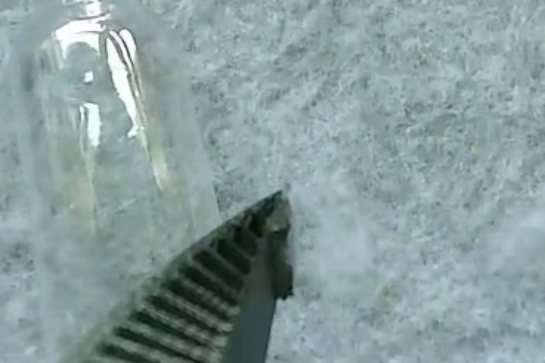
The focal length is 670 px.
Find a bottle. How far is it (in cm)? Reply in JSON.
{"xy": [114, 160], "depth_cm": 18.2}
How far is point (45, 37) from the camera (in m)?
0.194
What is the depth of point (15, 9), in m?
0.197
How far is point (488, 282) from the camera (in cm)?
16.8
